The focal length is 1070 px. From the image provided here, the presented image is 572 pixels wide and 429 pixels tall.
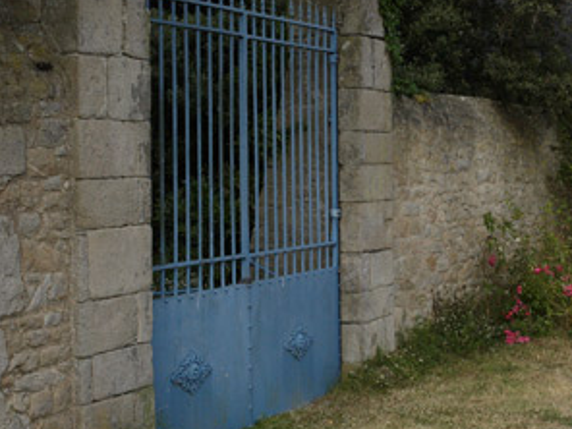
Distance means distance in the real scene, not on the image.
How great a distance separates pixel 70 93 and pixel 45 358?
123cm

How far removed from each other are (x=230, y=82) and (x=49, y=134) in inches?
56.5

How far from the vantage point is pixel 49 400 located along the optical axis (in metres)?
4.95

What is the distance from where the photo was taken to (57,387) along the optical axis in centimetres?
500

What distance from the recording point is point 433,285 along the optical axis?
8.76 meters

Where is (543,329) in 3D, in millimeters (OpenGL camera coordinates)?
(2233, -995, -9111)

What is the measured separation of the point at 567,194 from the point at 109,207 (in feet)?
22.5

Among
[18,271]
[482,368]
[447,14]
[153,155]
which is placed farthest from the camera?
[447,14]

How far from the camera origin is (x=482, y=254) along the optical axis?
31.1 ft

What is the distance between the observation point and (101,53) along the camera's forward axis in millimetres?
5143

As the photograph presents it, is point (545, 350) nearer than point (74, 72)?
No

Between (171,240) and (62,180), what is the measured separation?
4.53 ft

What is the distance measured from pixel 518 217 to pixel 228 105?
165 inches

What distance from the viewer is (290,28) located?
7.04 m

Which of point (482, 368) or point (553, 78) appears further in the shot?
point (553, 78)

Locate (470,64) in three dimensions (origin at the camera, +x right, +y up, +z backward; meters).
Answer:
(1.84, 1.49, -10.47)

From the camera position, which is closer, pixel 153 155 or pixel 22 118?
pixel 22 118

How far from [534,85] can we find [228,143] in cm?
469

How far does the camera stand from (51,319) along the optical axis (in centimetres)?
499

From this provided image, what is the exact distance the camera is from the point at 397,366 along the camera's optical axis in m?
7.67

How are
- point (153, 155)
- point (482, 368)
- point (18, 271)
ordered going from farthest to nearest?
point (482, 368)
point (153, 155)
point (18, 271)

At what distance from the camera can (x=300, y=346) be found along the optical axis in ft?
22.9

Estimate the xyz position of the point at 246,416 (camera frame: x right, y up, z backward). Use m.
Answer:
(-0.23, -1.20, -6.43)
